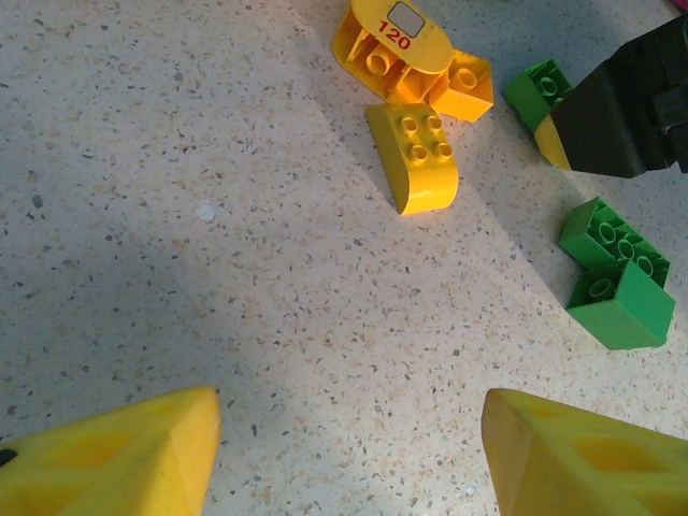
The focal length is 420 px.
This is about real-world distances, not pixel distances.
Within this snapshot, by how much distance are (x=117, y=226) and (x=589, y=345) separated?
25.6cm

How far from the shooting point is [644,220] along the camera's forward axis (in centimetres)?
29.5

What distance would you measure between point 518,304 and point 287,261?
0.132 metres

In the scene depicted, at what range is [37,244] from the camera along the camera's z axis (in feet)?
0.524

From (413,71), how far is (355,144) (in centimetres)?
5.3

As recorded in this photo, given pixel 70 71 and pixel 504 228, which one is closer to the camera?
pixel 70 71

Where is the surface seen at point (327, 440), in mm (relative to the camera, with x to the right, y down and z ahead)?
(-7, 77, 176)

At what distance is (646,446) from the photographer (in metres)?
0.065

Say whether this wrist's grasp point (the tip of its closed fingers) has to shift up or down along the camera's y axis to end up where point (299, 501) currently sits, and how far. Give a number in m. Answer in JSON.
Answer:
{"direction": "down", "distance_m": 0.063}

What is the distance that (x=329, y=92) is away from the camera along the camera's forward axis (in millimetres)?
230

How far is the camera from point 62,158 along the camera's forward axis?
17.2 cm

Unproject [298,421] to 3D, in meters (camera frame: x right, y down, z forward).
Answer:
(-0.019, 0.069, 0.175)

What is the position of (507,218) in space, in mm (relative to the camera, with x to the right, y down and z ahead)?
(98, -23, 250)

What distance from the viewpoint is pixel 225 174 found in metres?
0.195

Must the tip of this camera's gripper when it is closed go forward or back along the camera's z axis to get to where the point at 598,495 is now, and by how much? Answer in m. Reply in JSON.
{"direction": "back", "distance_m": 0.040}

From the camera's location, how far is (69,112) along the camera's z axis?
17.8 centimetres

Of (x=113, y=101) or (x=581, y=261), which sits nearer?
(x=113, y=101)

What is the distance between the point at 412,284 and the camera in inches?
8.38

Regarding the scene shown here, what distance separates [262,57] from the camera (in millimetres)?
221

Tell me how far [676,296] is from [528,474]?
29.1 centimetres

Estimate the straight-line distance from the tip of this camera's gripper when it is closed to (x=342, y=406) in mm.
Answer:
95

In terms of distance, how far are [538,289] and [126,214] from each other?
218mm

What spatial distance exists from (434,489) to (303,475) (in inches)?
2.43

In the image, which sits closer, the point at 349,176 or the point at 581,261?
the point at 349,176

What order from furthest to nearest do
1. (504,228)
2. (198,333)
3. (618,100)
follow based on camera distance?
(504,228) → (618,100) → (198,333)

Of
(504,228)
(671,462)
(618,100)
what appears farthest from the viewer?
(504,228)

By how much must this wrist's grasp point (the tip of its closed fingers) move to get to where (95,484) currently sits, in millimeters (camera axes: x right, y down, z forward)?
(-35, -4, -37)
